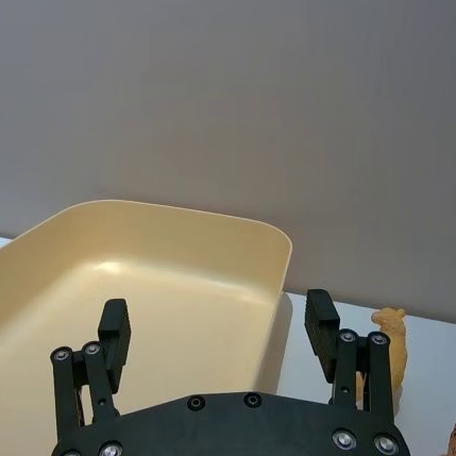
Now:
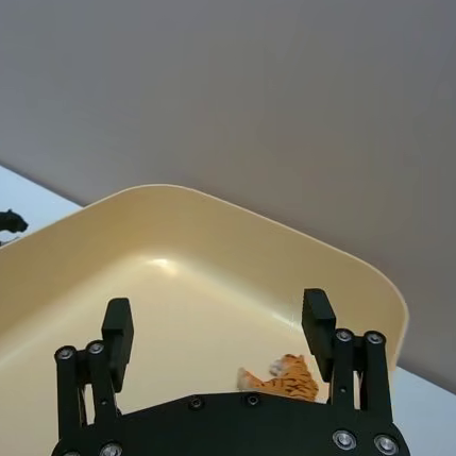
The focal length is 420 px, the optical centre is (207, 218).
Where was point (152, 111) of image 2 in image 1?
[78, 144]
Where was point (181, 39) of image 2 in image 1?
[94, 85]
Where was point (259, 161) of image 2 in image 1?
[170, 165]
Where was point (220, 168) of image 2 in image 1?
[141, 178]
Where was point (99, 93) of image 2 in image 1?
[28, 138]
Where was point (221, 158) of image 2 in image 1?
[141, 170]
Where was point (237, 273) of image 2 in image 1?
[170, 259]
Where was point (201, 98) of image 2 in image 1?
[117, 127]
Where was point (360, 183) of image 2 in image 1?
[244, 165]
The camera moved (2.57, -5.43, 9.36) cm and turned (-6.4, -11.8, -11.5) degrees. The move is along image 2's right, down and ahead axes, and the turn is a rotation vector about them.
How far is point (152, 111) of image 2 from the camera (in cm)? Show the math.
In image 1: (78, 144)
Lens distortion: small
With the camera's turn undone = (78, 144) rotated by (6.4, 11.8, 11.5) degrees = (187, 83)
Parallax in x = 187 - 152 = 35 px
Pixels from centre = 187 - 207 = -20 px
Depth = (focal length * move right - pixels from centre * move ahead) / parallax = (420 * 2.57 - (-20) * 9.36) / 35 = (1079.4 - (-187.2)) / 35 = 1266.6 / 35 = 36.2 cm
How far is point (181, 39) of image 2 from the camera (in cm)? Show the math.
In image 1: (94, 85)
Lens distortion: small
With the camera's turn undone = (94, 85) rotated by (6.4, 11.8, 11.5) degrees = (213, 24)
Parallax in x = 213 - 181 = 32 px
Pixels from centre = 213 - 207 = 6 px
Depth = (focal length * move right - pixels from centre * move ahead) / parallax = (420 * 2.57 - 6 * 9.36) / 32 = (1079.4 - 56.16) / 32 = 1023.24 / 32 = 32.0 cm
